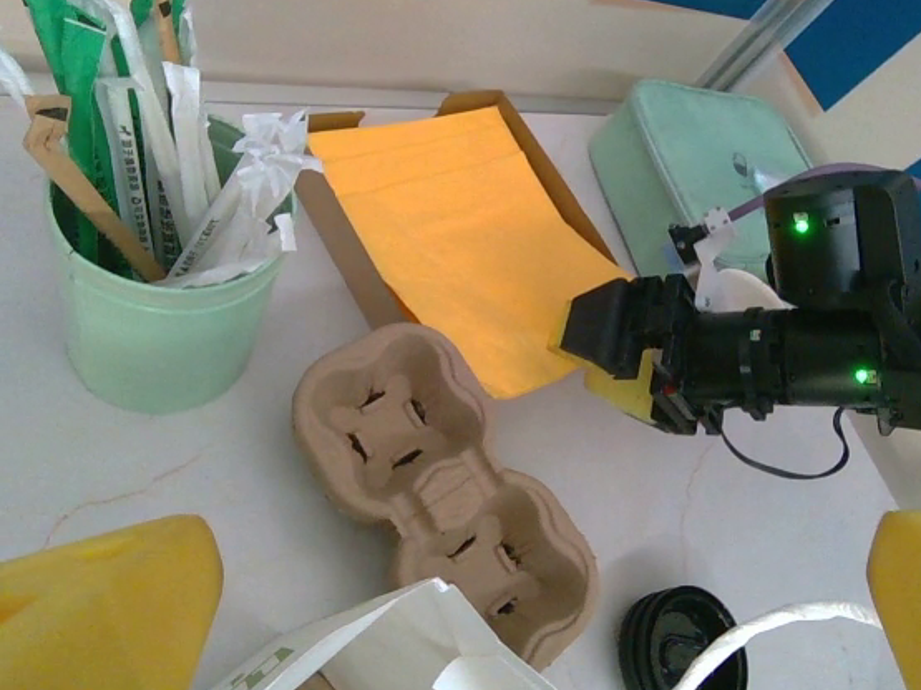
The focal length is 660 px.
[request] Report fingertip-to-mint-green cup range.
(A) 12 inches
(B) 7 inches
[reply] A
